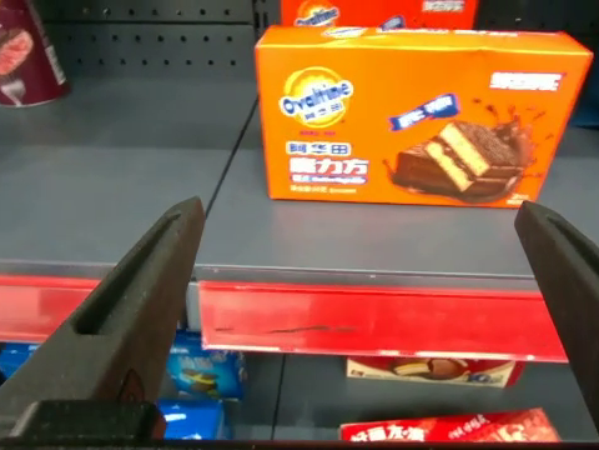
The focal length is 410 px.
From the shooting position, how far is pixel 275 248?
0.814 feet

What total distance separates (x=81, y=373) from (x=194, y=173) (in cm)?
25.9

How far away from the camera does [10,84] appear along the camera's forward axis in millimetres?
409

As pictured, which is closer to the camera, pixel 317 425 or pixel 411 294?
pixel 411 294

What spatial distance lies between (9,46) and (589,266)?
1.578 feet

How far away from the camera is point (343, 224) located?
0.864 ft

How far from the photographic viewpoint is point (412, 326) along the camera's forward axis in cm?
22.8

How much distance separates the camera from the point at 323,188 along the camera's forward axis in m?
0.275

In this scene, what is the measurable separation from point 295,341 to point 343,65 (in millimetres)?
161

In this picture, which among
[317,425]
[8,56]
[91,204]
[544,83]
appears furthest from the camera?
[317,425]

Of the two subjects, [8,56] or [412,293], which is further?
[8,56]

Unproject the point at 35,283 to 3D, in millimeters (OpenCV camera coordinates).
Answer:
(-151, 33, 246)

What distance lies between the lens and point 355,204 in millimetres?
279

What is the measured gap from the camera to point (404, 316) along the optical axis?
0.743ft

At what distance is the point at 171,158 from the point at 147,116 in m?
0.089

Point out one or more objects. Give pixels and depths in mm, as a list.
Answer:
- orange cake box (417, 113): 237 mm

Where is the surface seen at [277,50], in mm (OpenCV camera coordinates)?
(-12, -97, 228)

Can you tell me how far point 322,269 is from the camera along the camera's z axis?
0.232 meters
